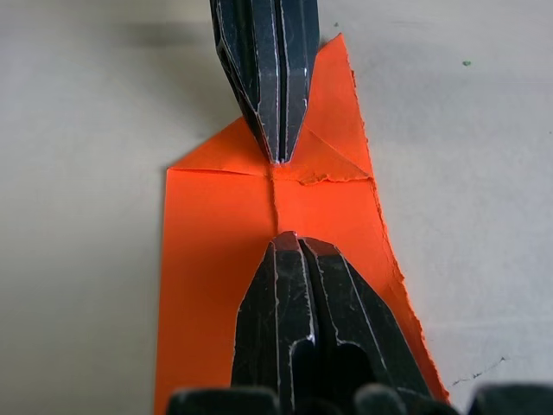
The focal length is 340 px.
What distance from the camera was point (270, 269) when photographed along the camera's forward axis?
7.4 centimetres

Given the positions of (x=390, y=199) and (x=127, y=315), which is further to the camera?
(x=390, y=199)

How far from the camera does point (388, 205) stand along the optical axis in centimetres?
11.8

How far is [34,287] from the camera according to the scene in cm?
9.3

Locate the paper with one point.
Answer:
[225,225]

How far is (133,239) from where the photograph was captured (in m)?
0.103

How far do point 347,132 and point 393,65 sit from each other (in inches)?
1.83

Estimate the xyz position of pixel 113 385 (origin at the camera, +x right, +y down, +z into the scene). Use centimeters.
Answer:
(-4.1, 4.5, 8.5)

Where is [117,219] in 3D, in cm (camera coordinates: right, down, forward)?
(-4.9, 0.4, 10.5)

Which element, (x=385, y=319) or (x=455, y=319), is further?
(x=455, y=319)

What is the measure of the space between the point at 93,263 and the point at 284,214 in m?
0.060

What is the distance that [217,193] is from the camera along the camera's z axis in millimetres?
114

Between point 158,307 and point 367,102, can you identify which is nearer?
point 158,307

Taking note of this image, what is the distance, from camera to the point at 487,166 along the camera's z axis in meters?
0.131

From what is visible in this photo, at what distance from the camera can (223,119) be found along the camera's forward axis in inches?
4.94

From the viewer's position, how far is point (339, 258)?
0.078m

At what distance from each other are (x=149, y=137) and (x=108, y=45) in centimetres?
4.7

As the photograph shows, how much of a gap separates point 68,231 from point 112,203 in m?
0.015
